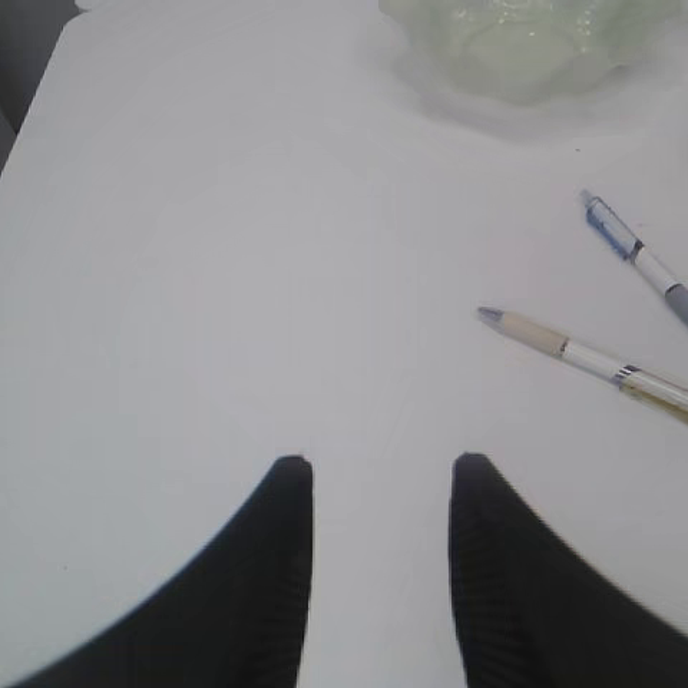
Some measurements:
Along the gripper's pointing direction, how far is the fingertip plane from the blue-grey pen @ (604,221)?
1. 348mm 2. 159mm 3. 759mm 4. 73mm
1.
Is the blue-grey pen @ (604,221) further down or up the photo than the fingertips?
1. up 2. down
1.
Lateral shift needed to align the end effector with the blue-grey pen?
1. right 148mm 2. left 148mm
1.
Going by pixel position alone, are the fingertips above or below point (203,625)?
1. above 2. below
1.
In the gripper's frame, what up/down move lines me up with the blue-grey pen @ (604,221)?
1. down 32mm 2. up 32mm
1.
